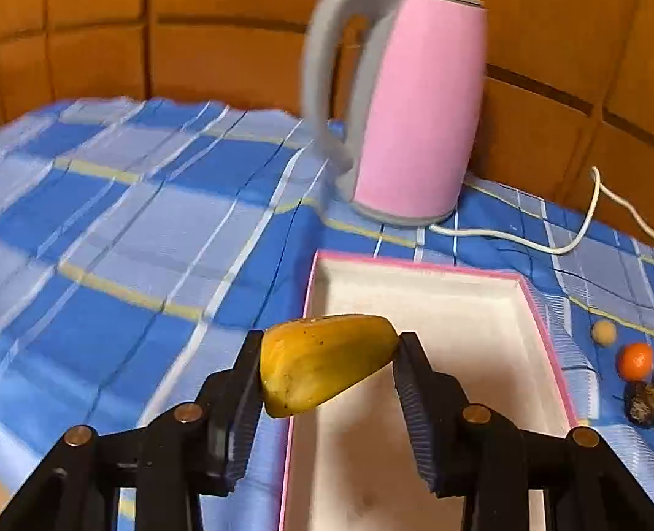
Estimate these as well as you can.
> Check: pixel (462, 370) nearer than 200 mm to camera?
Nope
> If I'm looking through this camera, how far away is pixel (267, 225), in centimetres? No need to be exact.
37
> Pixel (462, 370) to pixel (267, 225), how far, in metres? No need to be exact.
0.22
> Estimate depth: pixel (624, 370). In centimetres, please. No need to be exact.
26
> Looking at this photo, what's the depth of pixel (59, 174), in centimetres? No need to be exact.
40
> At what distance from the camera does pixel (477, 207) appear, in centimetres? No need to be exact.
43
